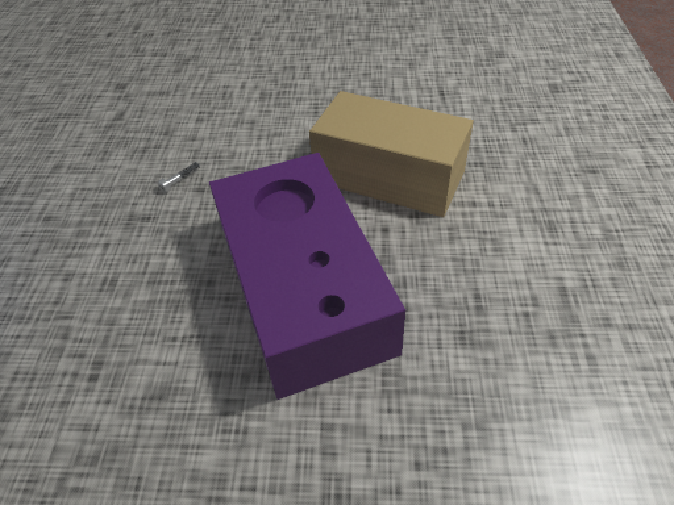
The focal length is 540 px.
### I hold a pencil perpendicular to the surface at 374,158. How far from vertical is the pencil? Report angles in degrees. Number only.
90

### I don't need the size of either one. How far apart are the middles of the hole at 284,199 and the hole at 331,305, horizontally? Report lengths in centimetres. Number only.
7.5

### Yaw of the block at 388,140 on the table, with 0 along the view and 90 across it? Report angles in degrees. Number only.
63

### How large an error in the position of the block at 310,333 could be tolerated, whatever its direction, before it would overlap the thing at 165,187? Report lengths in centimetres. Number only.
5.3

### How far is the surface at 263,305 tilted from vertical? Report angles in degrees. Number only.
90

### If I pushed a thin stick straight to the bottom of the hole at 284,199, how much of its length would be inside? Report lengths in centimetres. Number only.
0.8

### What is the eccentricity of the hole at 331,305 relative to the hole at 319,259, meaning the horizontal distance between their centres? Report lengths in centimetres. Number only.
2.8

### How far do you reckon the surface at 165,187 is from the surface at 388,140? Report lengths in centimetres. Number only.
15.0

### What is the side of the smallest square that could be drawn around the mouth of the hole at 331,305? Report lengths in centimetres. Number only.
1.2

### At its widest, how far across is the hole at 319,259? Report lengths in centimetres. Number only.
1.0

